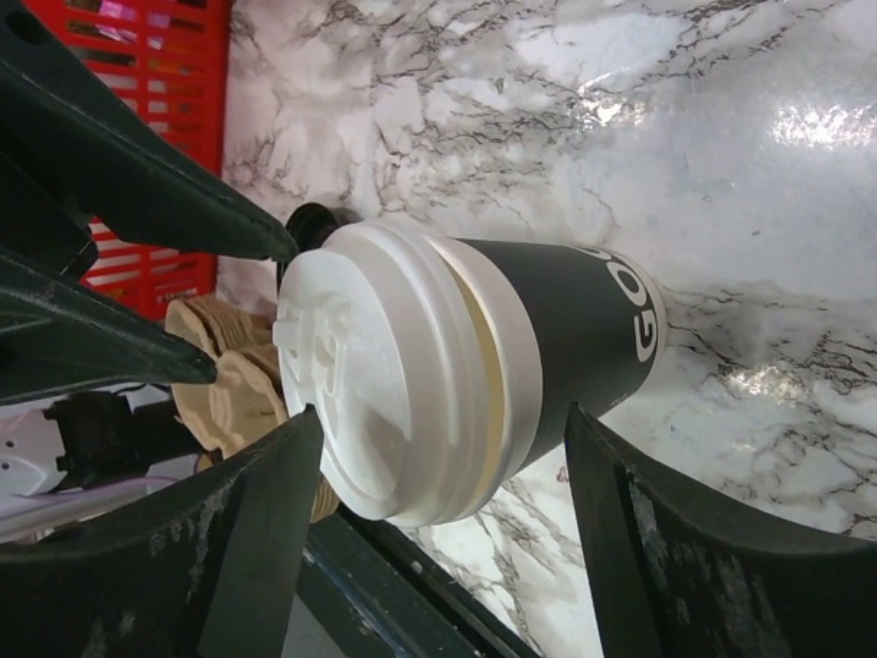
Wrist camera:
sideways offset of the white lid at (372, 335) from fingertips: left 16 mm
